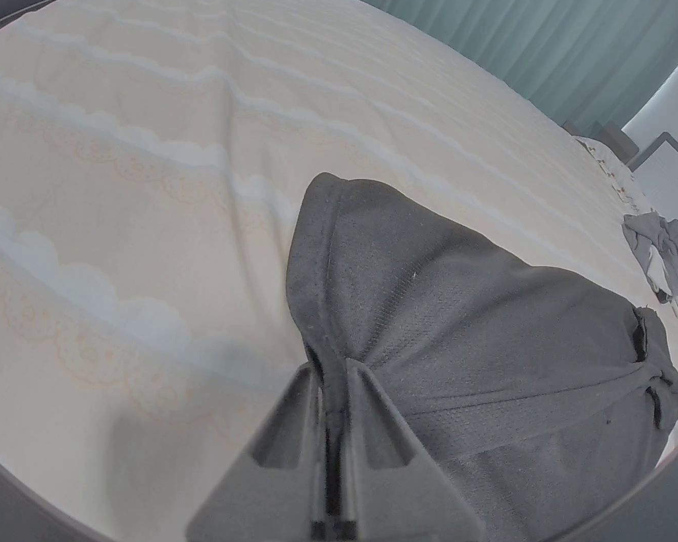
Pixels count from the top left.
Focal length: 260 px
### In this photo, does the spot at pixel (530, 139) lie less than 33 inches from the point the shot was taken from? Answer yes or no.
Yes

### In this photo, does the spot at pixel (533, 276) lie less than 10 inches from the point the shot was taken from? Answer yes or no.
Yes

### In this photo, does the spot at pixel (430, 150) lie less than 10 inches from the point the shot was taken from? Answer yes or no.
Yes

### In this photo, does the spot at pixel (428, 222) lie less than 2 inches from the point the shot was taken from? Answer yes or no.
No

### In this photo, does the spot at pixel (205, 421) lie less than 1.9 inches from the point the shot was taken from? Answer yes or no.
No

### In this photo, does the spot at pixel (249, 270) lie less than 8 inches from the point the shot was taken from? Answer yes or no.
Yes

